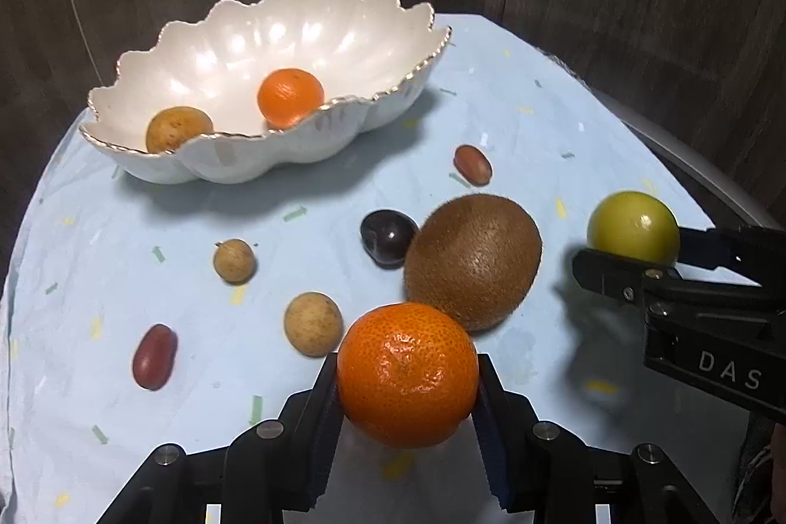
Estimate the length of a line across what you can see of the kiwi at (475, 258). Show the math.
Physical size ≈ 5.1 cm
Edge pixels: (420, 230), (530, 287)
Size in pixels = √((530 - 420)² + (287 - 230)²) = 124 px
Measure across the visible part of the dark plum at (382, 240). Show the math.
Physical size ≈ 2.7 cm
Edge pixels: (374, 263), (395, 210)
Size in pixels = √((395 - 374)² + (263 - 210)²) = 57 px
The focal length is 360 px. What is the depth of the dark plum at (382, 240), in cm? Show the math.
Distance from the camera = focal length × physical size / size in pixels = 360 × 2.7 / 57 = 17.1 cm
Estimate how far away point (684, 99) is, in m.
0.317
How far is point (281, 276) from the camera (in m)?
0.176
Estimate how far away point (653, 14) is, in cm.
26.8
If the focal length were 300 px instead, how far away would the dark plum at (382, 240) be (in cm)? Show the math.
Distance from the camera = focal length × physical size / size in pixels = 300 × 2.7 / 57 = 14.2 cm
